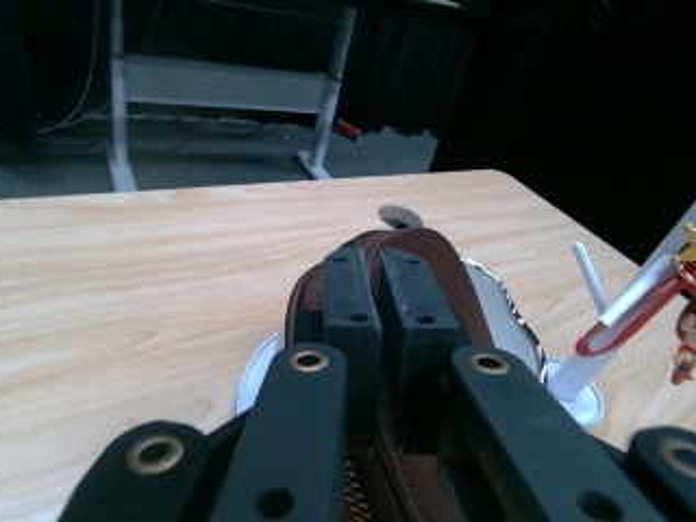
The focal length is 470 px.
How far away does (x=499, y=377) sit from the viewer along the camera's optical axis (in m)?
0.07

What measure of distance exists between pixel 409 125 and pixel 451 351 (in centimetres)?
273.6

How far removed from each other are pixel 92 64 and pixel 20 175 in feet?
1.51

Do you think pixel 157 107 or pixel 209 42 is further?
pixel 157 107

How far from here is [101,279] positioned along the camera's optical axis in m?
0.33

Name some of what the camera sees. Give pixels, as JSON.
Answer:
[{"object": "brown pouch", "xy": [451, 266]}]

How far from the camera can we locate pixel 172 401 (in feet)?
0.88

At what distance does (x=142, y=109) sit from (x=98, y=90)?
300 millimetres

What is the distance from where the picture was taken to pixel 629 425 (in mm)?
350

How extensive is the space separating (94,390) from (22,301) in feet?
0.29

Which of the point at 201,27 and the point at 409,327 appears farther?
the point at 201,27

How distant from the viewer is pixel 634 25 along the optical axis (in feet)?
3.88

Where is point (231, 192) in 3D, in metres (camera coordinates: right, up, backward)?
(-0.115, 0.068, -0.461)

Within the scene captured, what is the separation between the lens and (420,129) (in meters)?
2.72

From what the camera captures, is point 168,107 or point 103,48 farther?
point 168,107

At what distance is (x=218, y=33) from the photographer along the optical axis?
1585 mm

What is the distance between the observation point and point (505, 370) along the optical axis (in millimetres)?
71

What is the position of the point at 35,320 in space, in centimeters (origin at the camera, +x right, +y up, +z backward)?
(-19.6, -3.8, -28.5)
